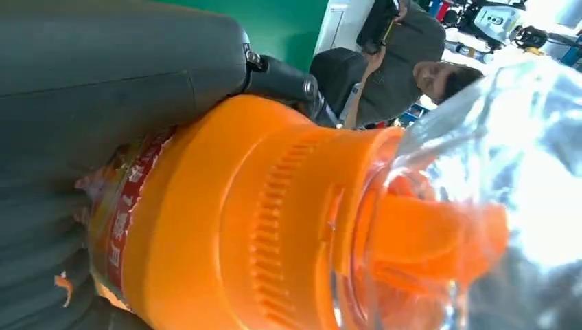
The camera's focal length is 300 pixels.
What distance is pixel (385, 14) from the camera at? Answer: roughly 99.5 centimetres
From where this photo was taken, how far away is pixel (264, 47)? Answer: roughly 51.6 centimetres
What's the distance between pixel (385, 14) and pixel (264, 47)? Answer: roughly 67.7 centimetres
